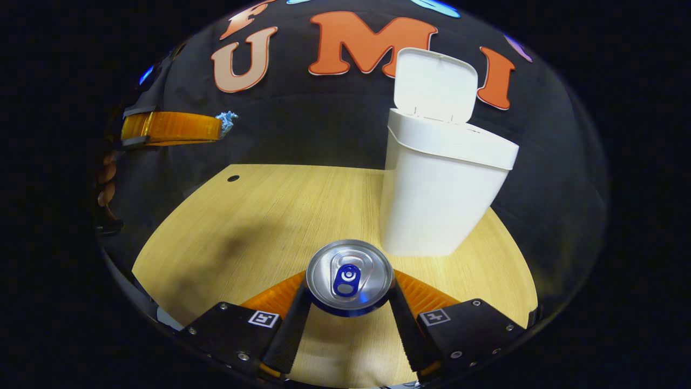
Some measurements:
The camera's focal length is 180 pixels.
Prompt: Estimate depth: the spot at pixel column 229, row 308. Report lengths in cm. Just the number.
Response: 6.1

Prompt: Between the spot at pixel column 303, row 247 and the can at column 350, row 276, how far is it in cm? Just the number.
Response: 20.2

Prompt: Is the can at column 350, row 276 at less than 30 centimeters from the camera? Answer yes or no.
Response: Yes.

Prompt: Say the depth of the spot at pixel column 303, row 247. Report lengths in cm. Just the number.
Response: 29.3

Prompt: I want to know how far the spot at pixel column 260, row 139 is from the camera. Report lengths in cm. Just the number.
Response: 48.1

